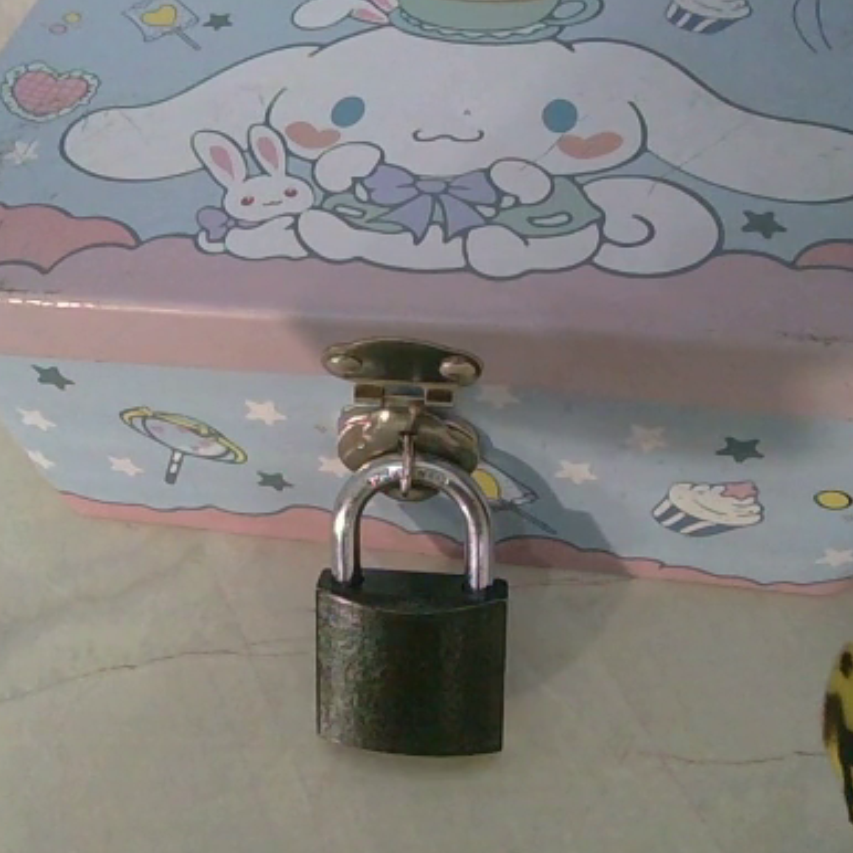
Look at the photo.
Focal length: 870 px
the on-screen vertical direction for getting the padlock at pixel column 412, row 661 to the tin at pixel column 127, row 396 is up
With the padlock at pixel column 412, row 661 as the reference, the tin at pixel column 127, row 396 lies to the left in the picture.
